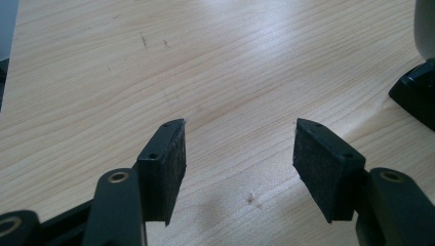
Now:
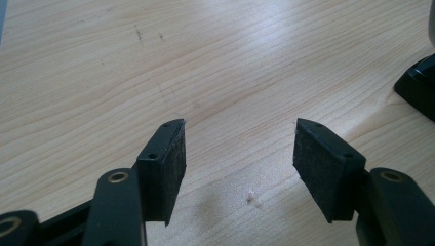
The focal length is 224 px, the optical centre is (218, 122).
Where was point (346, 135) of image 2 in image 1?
[343, 138]
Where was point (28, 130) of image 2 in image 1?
[37, 132]
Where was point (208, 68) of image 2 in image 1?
[211, 73]
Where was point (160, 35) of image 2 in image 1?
[165, 41]
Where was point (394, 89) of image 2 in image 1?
[389, 95]
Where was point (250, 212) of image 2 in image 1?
[251, 212]
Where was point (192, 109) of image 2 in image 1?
[195, 112]
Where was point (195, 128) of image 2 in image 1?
[198, 131]
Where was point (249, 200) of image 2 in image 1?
[250, 200]
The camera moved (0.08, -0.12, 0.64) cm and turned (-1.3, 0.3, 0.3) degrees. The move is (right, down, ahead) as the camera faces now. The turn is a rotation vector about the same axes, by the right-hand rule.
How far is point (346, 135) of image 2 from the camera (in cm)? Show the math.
Same point in image 1: (343, 138)
Lens distortion: small
Corrected for the turn = (343, 138) rotated by (1.3, -0.3, -0.3) degrees = (341, 132)
Shift in x = 341 - 346 = -5 px, too small to triangulate
Depth by eye: about 14.4 cm
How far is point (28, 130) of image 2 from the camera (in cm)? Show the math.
Same point in image 1: (37, 132)
Lens distortion: small
Corrected for the turn = (37, 132) rotated by (1.3, -0.3, -0.3) degrees = (35, 128)
Shift in x = 35 - 28 = 7 px, too small to triangulate
Depth by eye: about 18.2 cm
